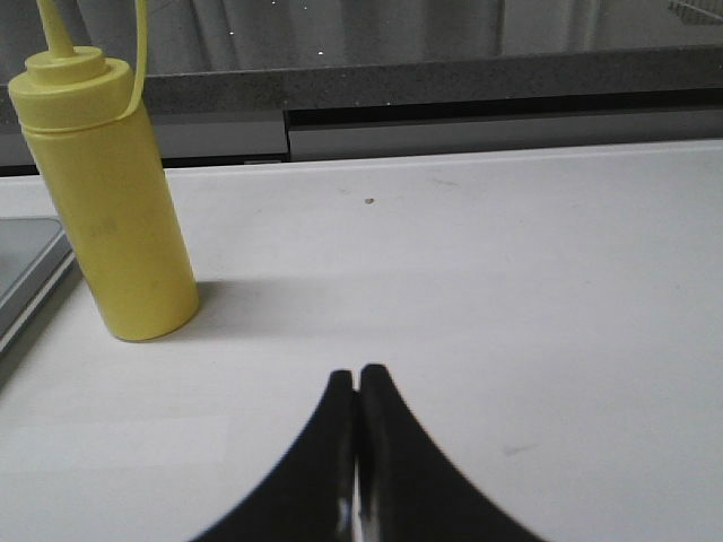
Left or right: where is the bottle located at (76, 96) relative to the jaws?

left

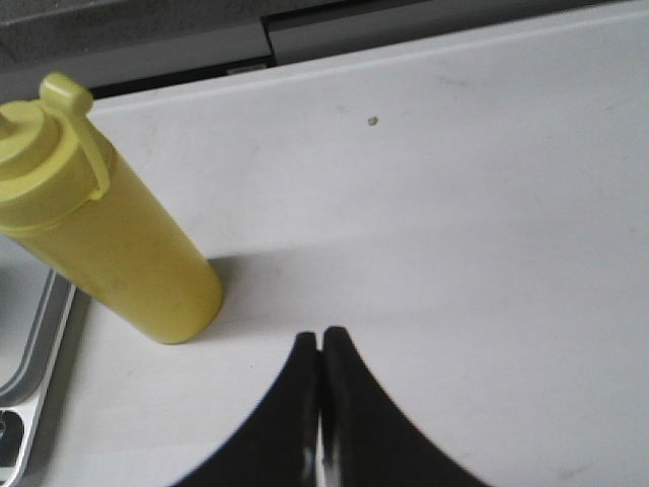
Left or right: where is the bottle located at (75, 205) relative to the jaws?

left

